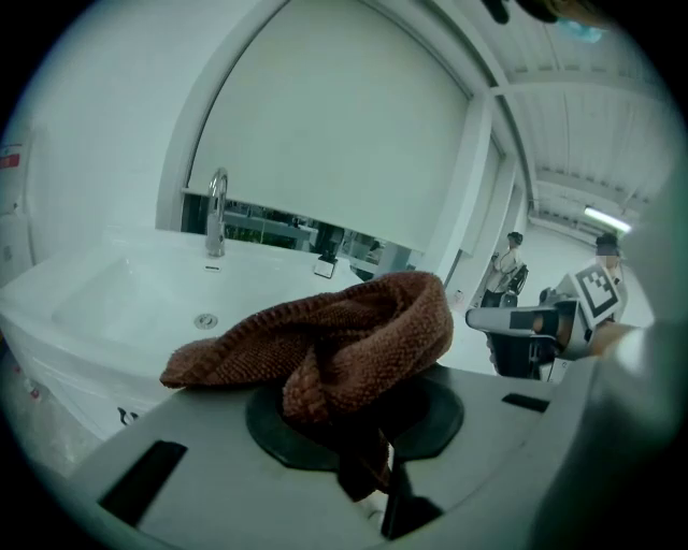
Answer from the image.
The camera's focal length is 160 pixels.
the spot at [262, 288] depth from viewpoint (cm): 42
the spot at [415, 214] z distance from camera (cm): 98
measured depth of the spot at [438, 177] (cm): 95
farther object (the spot at [278, 208] | the spot at [458, 268]): spot at [458, 268]
the spot at [454, 247] distance from viewpoint (cm): 110
the spot at [369, 168] distance from viewpoint (cm): 72
